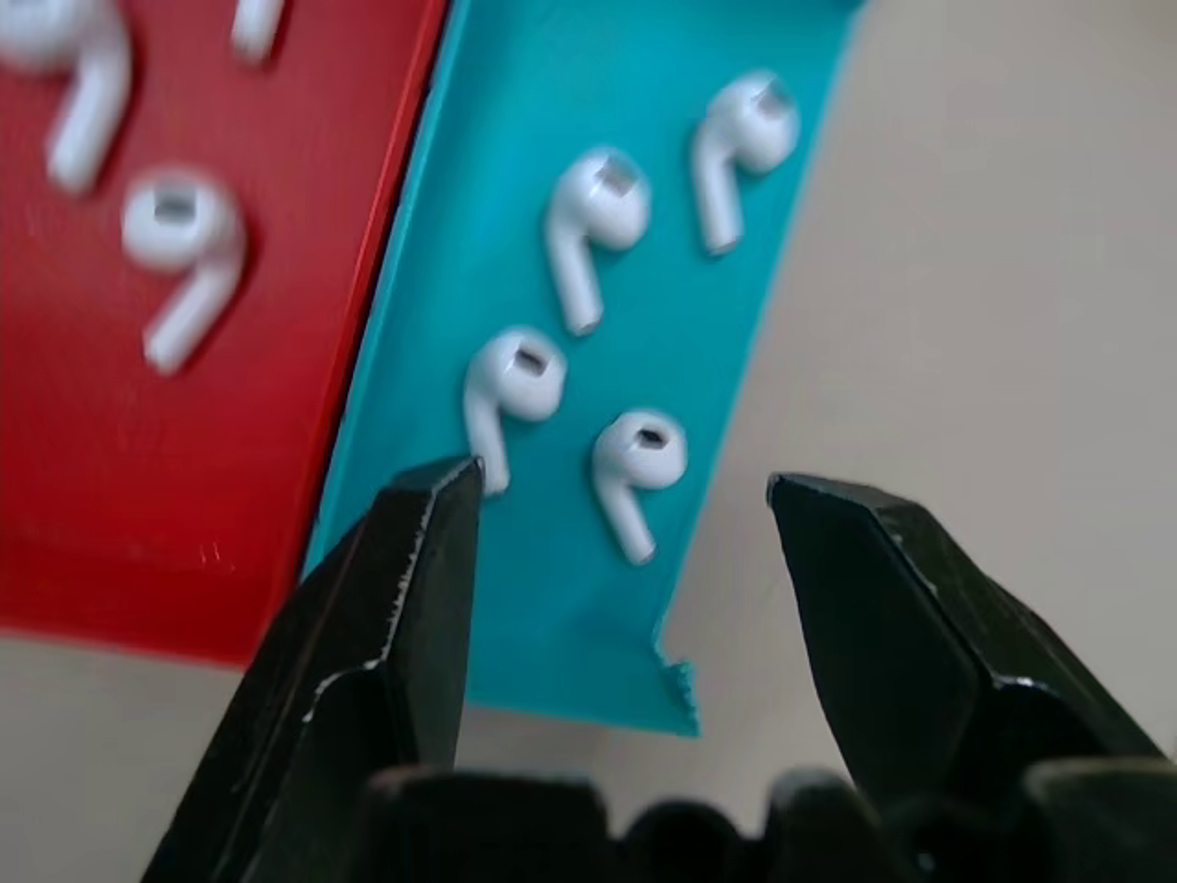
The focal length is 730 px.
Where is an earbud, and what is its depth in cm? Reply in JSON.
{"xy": [598, 203], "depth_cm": 13.6}
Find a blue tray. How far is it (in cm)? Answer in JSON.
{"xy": [475, 188], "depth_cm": 13.3}
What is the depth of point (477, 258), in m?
0.136
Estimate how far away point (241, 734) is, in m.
0.058
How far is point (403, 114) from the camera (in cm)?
11.7
